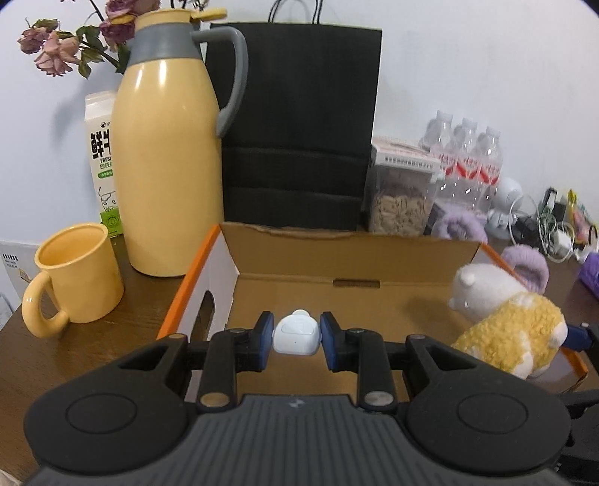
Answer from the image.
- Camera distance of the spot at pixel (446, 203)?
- Approximately 45.5 cm
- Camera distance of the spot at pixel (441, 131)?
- Approximately 44.5 cm
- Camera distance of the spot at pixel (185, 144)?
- Approximately 25.7 cm
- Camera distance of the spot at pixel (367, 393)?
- Approximately 6.3 cm
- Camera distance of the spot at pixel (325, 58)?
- Approximately 32.4 cm
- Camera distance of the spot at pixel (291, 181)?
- Approximately 41.7 cm
